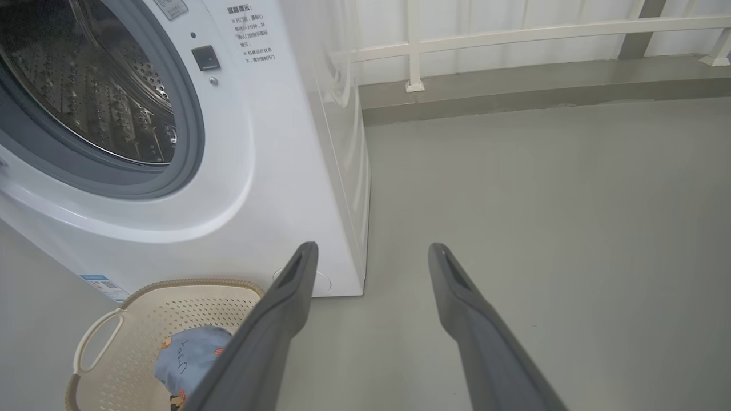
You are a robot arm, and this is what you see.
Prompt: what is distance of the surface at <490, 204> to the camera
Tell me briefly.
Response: Depth: 72.6 cm.

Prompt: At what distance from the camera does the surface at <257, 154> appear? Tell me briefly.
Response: 34.2 cm from the camera.

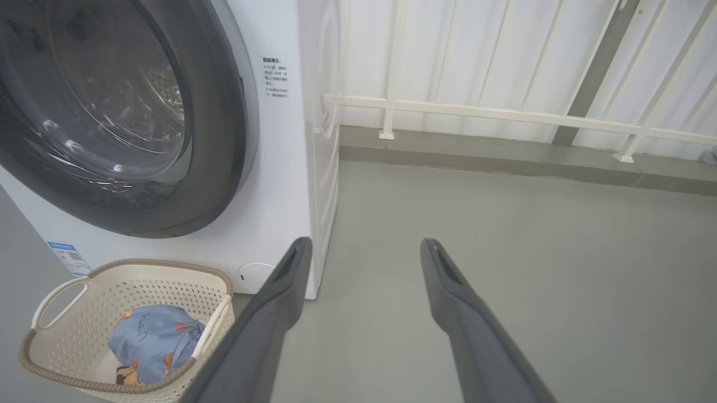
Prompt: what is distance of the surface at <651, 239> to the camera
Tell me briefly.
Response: Depth: 90.2 cm.

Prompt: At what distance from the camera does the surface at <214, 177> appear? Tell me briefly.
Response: 39.3 cm from the camera.

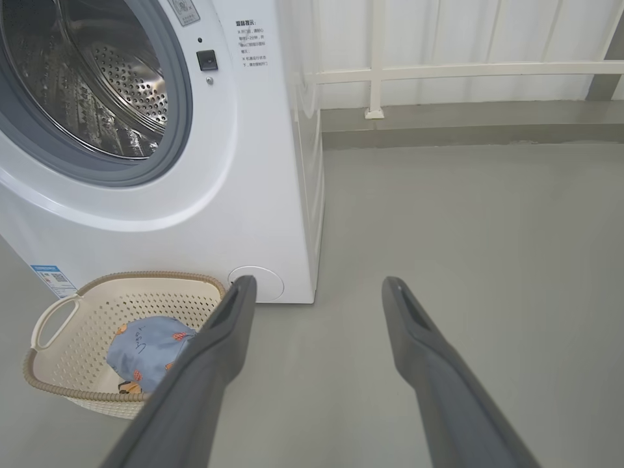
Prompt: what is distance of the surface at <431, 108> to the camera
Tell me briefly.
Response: Depth: 134.6 cm.

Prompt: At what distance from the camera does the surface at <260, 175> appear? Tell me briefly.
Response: 47.3 cm from the camera.

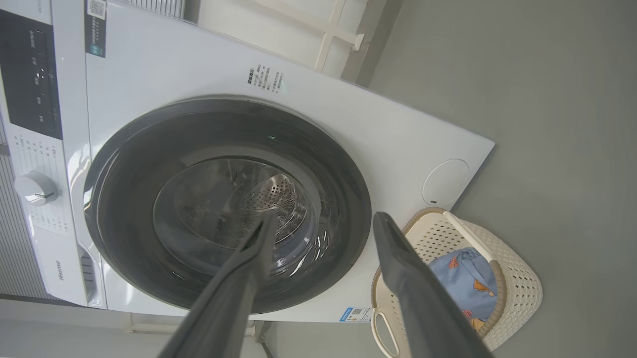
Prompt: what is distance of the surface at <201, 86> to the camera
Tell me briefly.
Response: Depth: 34.7 cm.

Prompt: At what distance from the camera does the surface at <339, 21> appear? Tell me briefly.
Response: 111.6 cm from the camera.

